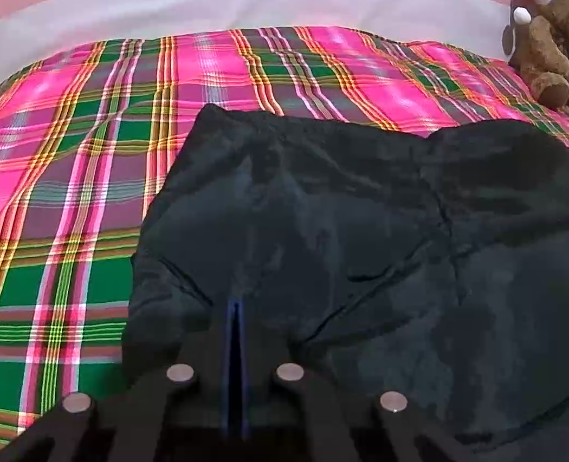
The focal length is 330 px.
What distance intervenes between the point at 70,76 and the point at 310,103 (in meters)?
0.380

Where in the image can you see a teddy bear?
(553,47)

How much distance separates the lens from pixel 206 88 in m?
0.404

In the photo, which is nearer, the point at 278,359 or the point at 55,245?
the point at 278,359

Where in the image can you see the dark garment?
(399,248)

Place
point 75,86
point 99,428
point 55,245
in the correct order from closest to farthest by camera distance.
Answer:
point 99,428 < point 55,245 < point 75,86

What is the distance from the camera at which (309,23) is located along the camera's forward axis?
0.623m

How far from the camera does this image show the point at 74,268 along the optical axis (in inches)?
7.87

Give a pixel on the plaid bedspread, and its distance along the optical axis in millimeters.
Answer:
[19,227], 213 millimeters

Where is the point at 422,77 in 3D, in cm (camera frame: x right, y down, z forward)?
(26.5, -27.6, 53.4)

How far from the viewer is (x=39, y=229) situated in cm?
21.6

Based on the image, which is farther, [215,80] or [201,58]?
[201,58]

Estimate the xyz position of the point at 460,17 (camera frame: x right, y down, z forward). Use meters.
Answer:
(0.490, -0.540, 0.654)

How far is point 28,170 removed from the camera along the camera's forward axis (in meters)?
0.263

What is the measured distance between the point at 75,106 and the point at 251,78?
0.246 m

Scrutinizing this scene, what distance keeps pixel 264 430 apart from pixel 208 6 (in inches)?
27.84

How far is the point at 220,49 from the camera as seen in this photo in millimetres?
500

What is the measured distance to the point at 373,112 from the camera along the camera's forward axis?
1.355 feet

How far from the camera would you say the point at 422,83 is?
513 millimetres

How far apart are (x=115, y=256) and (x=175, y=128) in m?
0.183
